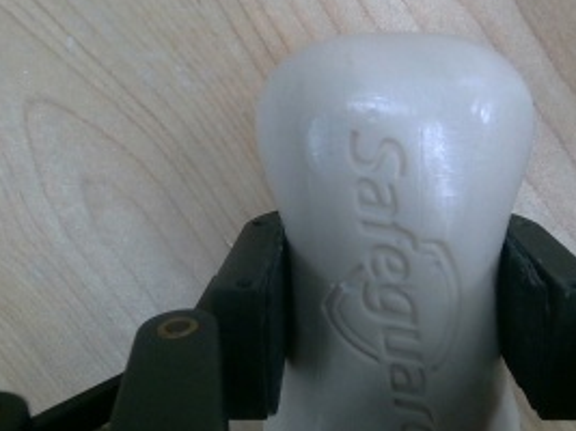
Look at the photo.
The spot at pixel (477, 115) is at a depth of 0.065 m.
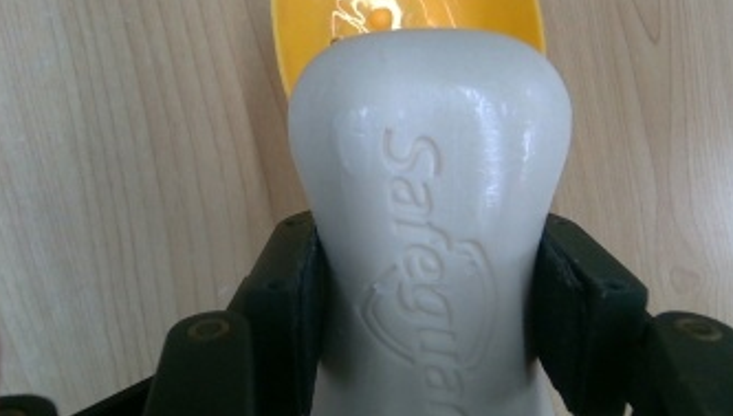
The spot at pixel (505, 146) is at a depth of 0.069 m.
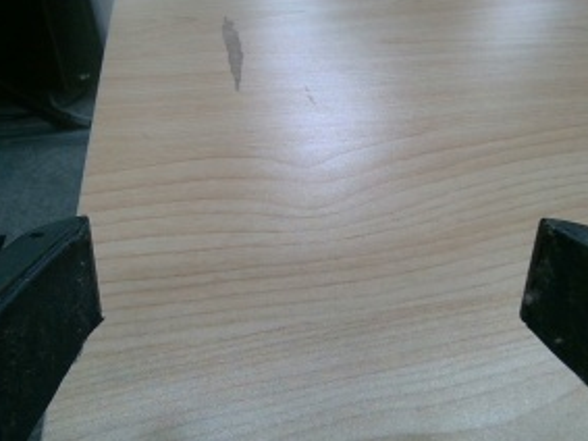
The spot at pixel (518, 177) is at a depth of 0.217 m.
